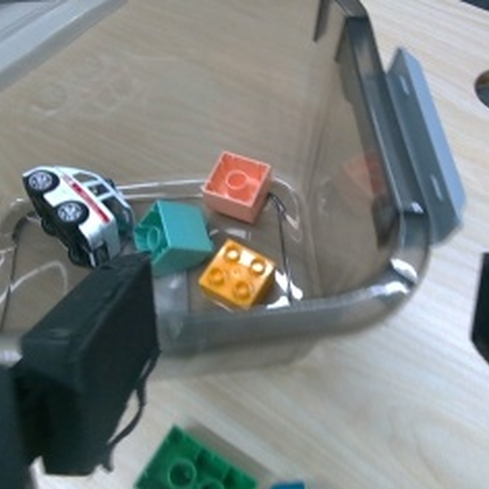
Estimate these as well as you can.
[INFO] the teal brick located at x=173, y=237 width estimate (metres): 0.04
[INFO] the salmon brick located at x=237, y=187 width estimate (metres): 0.04
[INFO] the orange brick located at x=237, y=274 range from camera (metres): 0.25
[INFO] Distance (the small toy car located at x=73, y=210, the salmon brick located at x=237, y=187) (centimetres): 9
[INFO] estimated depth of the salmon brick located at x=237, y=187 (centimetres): 27
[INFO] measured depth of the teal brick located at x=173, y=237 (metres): 0.25
